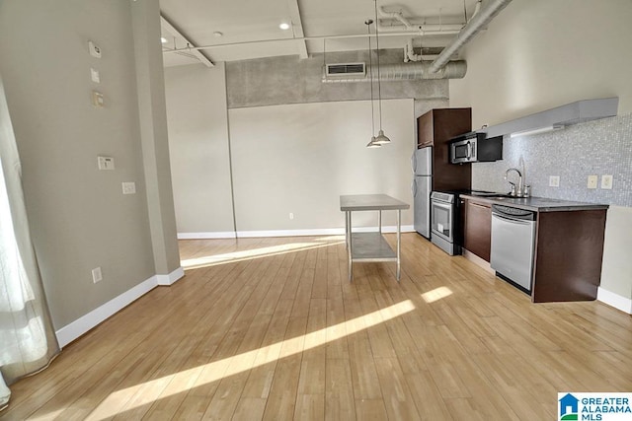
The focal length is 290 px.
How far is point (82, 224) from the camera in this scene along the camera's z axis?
7.82ft

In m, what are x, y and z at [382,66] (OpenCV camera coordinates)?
(1.18, -2.56, 5.09)

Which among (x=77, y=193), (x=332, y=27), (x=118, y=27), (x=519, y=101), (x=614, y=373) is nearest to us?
(x=614, y=373)

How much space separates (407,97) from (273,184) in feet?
10.4

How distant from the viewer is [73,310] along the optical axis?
2266 millimetres

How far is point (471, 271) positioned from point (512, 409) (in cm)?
226

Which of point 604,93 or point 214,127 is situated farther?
point 214,127

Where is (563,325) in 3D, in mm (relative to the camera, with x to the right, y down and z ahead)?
(1898, 887, 2199)

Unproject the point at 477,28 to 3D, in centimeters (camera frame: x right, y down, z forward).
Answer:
(190, -215, 337)

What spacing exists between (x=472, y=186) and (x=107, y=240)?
5.08m

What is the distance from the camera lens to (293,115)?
5738 mm

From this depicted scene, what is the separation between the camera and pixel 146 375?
179cm

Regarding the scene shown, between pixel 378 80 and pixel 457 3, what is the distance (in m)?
1.73

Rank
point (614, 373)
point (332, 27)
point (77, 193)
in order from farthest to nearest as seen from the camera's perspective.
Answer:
point (332, 27)
point (77, 193)
point (614, 373)

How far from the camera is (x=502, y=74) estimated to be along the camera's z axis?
13.1ft

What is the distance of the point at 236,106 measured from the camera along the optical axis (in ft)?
18.9

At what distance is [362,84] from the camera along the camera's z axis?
18.4ft

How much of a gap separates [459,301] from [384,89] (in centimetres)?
432

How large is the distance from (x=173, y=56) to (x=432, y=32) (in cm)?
451

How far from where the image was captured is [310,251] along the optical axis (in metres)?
4.68

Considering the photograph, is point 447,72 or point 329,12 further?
point 447,72

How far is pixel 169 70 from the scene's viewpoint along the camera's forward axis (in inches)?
224

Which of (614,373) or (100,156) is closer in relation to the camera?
(614,373)
